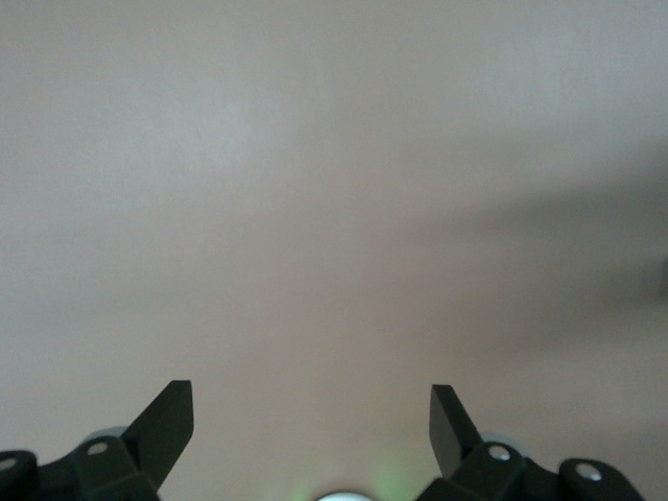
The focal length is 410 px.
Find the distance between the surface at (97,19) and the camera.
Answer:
~19.6 inches
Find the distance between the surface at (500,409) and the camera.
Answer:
~25.0 inches
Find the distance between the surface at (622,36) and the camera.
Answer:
~19.1 inches
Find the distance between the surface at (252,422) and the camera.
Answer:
~25.9 inches
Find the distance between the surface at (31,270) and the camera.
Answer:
~23.5 inches
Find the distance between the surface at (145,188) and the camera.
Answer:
~21.9 inches
